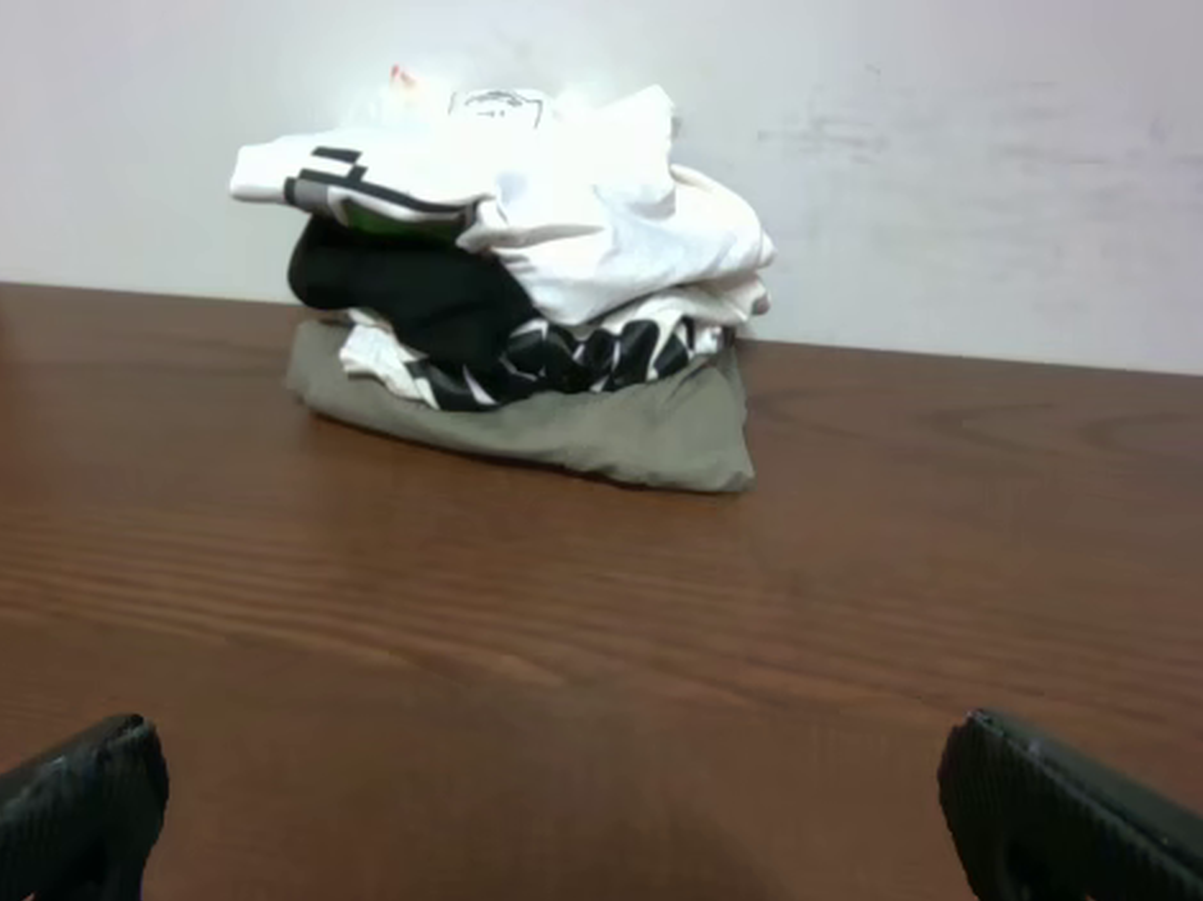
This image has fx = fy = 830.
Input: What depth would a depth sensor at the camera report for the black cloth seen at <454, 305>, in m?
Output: 0.423
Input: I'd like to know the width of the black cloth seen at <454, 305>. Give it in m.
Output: 0.050
